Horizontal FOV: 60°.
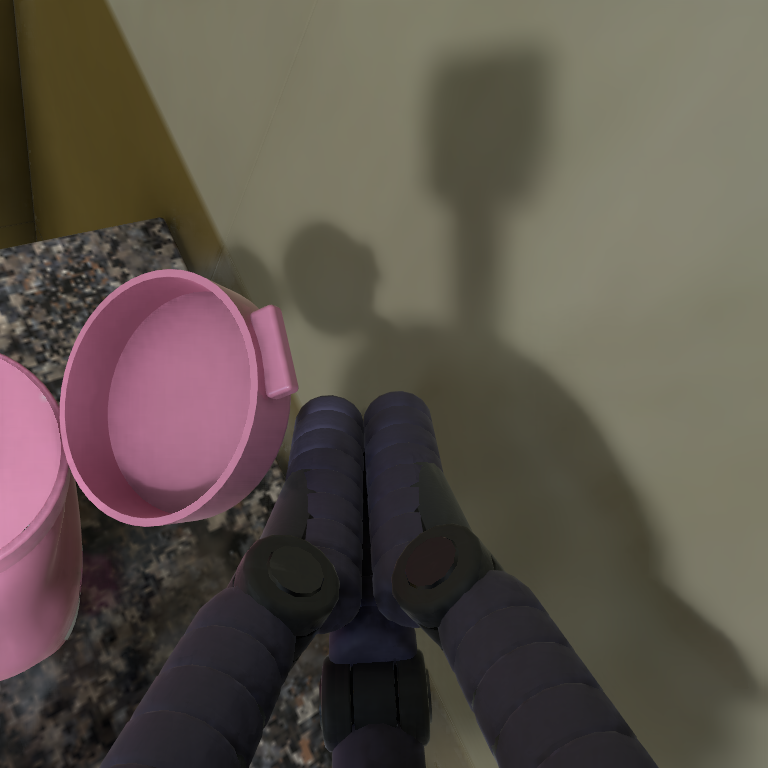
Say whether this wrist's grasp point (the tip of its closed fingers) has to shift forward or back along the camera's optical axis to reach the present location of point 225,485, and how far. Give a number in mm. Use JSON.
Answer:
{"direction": "back", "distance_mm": 32}

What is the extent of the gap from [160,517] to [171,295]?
1.55 inches

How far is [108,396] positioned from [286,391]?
44mm

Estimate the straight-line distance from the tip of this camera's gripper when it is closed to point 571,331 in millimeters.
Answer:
58

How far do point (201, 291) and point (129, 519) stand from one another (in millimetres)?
40

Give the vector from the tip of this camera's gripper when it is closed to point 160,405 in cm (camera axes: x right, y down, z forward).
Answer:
(-3.6, -1.2, -1.3)

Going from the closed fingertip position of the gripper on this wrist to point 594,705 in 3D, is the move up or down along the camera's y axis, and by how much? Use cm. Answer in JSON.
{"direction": "down", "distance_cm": 1.7}

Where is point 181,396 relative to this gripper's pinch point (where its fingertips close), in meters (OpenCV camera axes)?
(-0.031, -0.014, -0.015)

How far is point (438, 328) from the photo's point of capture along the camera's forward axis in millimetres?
191

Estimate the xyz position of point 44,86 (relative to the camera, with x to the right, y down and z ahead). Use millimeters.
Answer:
(-250, -219, 486)

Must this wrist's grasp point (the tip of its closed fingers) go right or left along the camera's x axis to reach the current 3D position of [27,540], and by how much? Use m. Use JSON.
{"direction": "left", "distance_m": 0.055}

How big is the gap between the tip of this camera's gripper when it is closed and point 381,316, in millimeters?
93

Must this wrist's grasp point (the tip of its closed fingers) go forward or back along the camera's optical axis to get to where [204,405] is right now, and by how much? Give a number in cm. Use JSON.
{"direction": "back", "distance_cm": 1.7}

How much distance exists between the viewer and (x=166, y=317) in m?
0.118

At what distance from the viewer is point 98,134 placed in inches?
16.21

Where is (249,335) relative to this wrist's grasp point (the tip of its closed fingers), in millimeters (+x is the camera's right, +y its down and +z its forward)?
(-16, -23, -31)

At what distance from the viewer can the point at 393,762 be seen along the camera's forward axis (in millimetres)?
93

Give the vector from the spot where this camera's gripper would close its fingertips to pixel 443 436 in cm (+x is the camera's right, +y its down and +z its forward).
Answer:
(2.2, 0.1, 7.8)

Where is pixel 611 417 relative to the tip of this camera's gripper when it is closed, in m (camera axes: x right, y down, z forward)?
(0.055, -0.008, 0.020)

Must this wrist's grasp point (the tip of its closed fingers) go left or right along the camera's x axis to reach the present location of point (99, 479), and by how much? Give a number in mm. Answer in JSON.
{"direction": "left", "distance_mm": 45}
